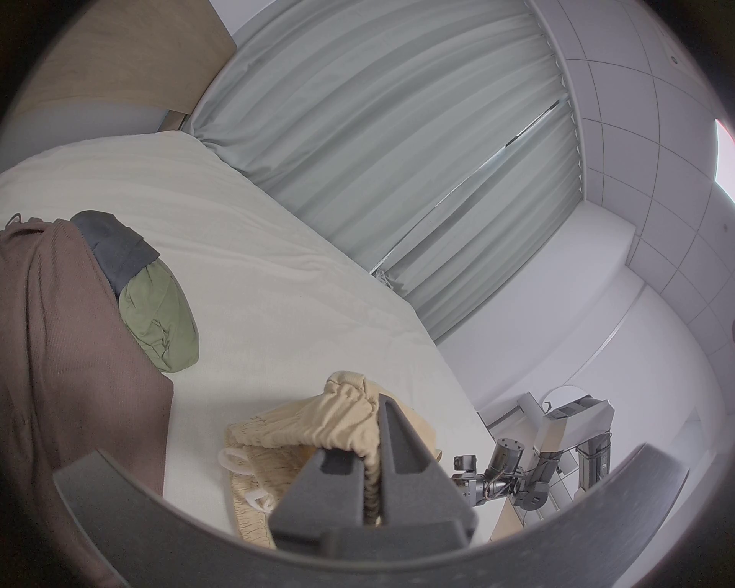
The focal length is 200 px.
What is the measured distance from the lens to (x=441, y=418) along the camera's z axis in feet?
1.916

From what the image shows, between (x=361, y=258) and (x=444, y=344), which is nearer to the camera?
(x=361, y=258)

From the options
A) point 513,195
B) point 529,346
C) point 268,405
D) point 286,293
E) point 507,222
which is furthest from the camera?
point 529,346

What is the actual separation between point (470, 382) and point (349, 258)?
181.4 centimetres

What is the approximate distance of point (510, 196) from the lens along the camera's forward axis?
1.269 meters

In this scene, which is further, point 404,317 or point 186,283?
point 404,317

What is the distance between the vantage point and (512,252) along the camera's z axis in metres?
1.673

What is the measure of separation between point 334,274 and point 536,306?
6.992 ft

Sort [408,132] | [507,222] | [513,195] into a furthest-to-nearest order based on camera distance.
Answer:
[507,222] → [513,195] → [408,132]

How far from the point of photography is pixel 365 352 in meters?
0.557

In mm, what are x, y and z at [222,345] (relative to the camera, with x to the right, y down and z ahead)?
(-211, 74, 247)

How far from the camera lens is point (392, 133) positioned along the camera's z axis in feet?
2.905

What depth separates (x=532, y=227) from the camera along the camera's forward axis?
61.10 inches

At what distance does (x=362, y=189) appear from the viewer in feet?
3.470

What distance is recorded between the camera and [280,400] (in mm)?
261

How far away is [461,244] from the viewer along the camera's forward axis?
1.453m

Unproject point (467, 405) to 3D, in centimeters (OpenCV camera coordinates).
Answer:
(54.3, 60.5, 92.3)

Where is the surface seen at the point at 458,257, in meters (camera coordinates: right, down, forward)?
(0.770, -0.309, 1.585)

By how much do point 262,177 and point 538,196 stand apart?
7.154 feet

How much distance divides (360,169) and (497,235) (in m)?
1.304

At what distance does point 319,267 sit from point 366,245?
62.4 cm

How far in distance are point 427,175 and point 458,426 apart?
4.331 feet

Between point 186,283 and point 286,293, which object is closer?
point 186,283
